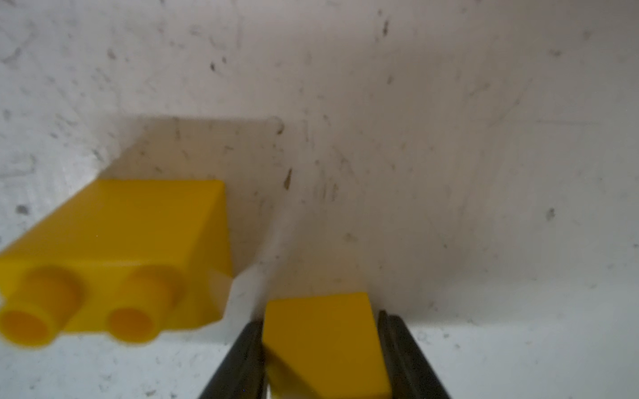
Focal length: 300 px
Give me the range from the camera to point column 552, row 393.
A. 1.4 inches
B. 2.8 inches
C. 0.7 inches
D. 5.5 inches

D. 5.5 inches

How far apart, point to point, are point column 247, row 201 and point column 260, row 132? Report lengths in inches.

0.7 inches

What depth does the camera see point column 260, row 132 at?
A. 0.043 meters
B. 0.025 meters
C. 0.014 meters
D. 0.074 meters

D. 0.074 meters

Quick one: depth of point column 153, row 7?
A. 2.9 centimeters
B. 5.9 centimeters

B. 5.9 centimeters

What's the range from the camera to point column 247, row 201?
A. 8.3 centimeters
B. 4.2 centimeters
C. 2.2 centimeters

A. 8.3 centimeters

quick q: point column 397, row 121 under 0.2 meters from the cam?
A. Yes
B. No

A. Yes

